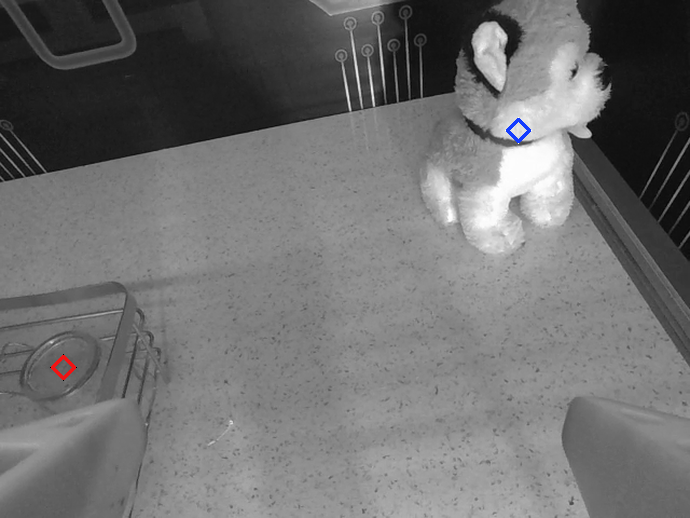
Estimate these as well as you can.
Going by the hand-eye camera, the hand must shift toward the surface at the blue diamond up.
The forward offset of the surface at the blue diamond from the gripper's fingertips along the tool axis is 28 cm.
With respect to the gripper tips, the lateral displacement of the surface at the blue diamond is 13 cm to the right.
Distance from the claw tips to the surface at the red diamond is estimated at 30 cm.
